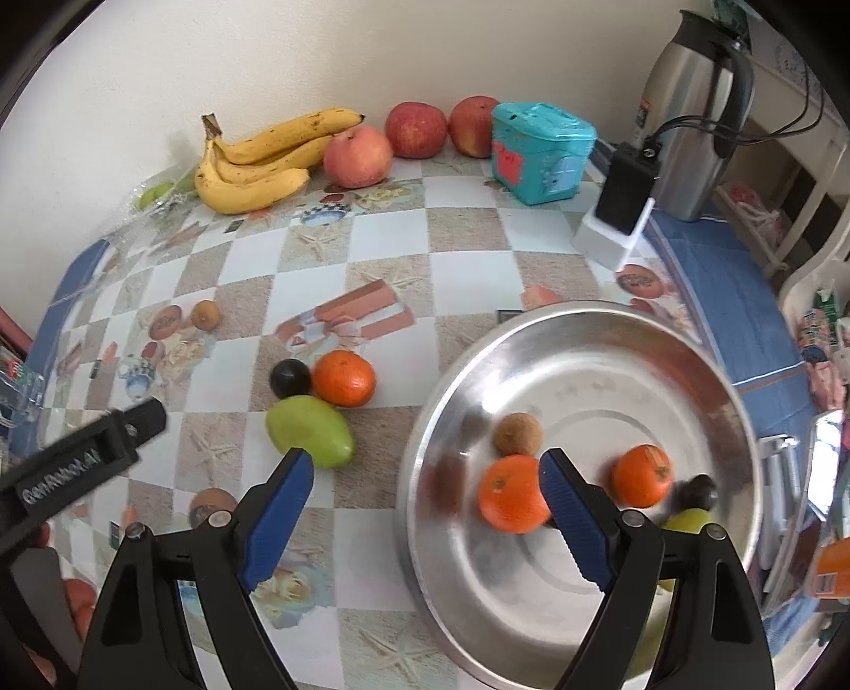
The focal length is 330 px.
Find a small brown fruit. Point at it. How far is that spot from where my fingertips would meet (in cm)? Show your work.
Where the fingertips would meet: pixel (426, 454), depth ≈ 12.9 cm
Small brown fruit: pixel (518, 433), depth ≈ 16.1 cm
Ahead = object depth - fingertip depth = 16.1 - 12.9 = 3.2 cm
Right of the fingertips ≈ 4.8 cm
Down from the fingertips ≈ -0.1 cm
Total distance = √(ahead² + right² + down²) = √(3.2² + 4.8² + (-0.1)²) = 5.8 cm
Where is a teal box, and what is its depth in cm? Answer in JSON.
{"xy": [540, 151], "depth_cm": 21.6}
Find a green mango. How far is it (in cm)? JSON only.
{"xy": [309, 431], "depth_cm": 15.8}
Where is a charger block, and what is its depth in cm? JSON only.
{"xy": [621, 196], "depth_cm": 18.7}
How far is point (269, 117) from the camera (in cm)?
31.3
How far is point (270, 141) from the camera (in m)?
0.28
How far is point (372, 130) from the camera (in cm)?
26.0
